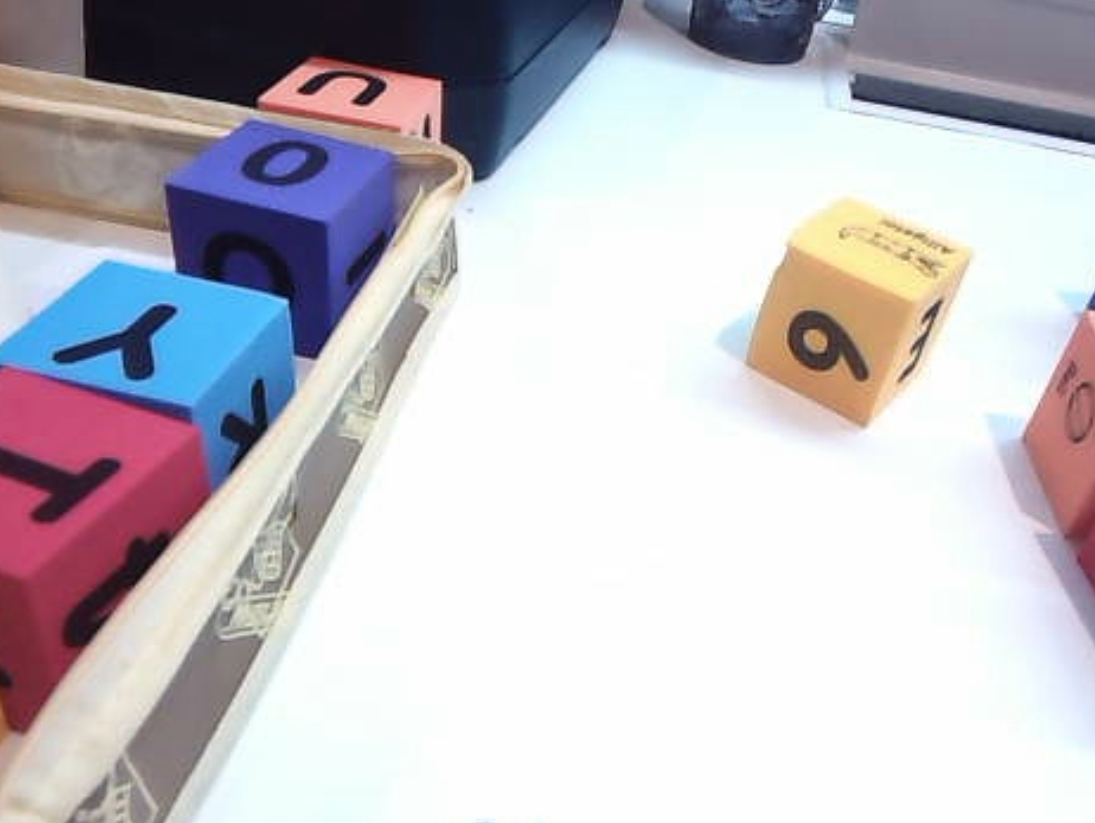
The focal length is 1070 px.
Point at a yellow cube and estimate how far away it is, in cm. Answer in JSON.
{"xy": [866, 283], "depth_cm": 33.5}
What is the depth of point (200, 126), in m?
0.365
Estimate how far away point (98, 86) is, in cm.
36.8
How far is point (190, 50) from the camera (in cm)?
42.4
